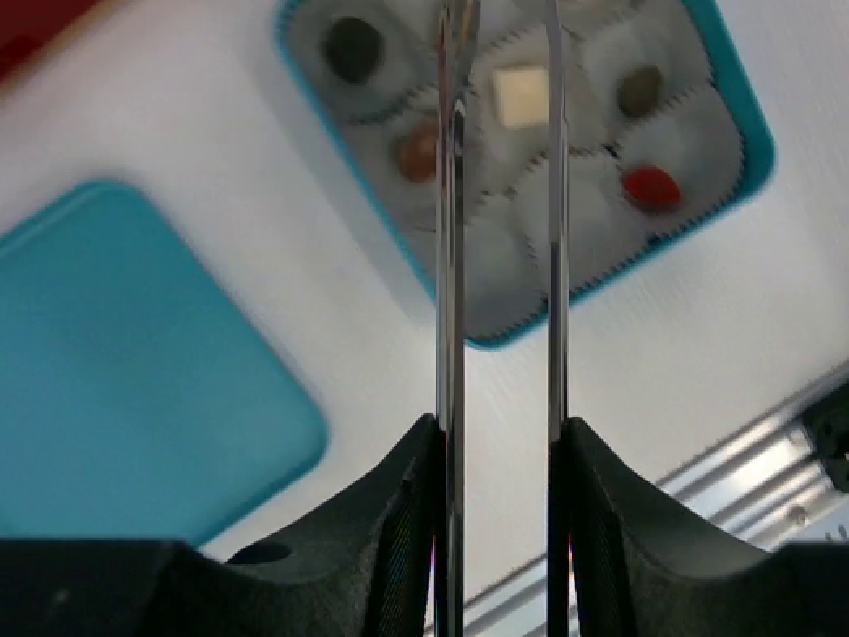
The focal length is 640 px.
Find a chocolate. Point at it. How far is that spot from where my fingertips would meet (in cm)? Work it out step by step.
Where the fingertips would meet: pixel (500, 433), depth: about 14.9 cm
Chocolate: pixel (354, 44), depth: about 30.5 cm
Forward = object depth - fingertip depth = 30.5 - 14.9 = 15.6 cm
Right of the fingertips: about -7.4 cm
Down from the fingertips: about -16.8 cm
Total distance = sqrt(forward^2 + right^2 + down^2) = sqrt(15.6^2 + (-7.4)^2 + (-16.8)^2) = 24.1 cm
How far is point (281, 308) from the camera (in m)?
0.344
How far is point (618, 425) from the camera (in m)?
0.393
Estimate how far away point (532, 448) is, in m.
0.387
